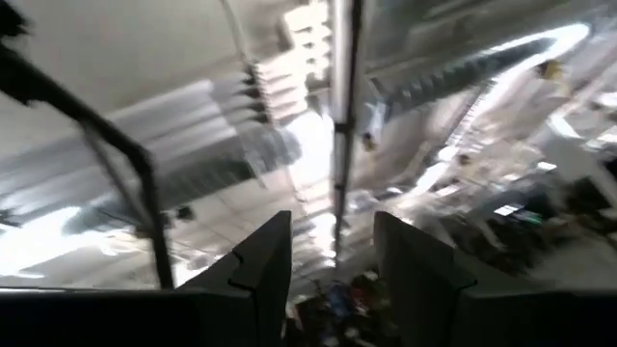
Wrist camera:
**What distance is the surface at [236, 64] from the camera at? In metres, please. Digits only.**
1.67

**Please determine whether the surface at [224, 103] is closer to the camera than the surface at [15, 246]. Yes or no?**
yes

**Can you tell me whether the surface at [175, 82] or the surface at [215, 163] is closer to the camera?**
surface at [175, 82]

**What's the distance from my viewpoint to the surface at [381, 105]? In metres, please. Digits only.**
2.63

